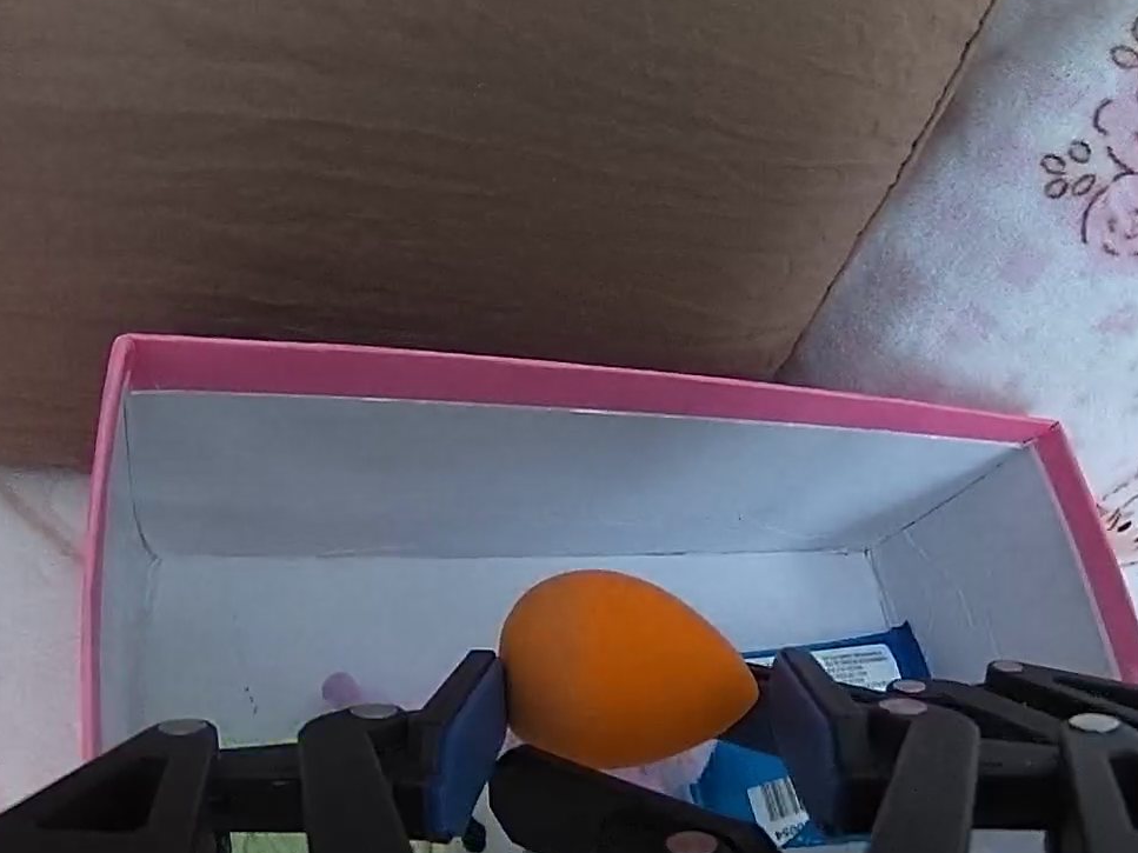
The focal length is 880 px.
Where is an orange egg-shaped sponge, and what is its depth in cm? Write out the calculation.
Location: (616, 672)
Endpoints: (614, 571), (640, 764)
Apparent size = √((640 − 614)² + (764 − 571)²) = 195 px
True size ≈ 3.5 cm
Depth = focal length × true size ÷ apparent size = 880 × 3.5 ÷ 195 = 15.8 cm
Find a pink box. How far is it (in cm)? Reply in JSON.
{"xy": [303, 518], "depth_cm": 22.8}
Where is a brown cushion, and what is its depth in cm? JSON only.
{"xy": [616, 114], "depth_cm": 17.5}
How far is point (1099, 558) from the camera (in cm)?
26.4
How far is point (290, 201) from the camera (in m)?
0.164
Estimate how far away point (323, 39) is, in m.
0.144
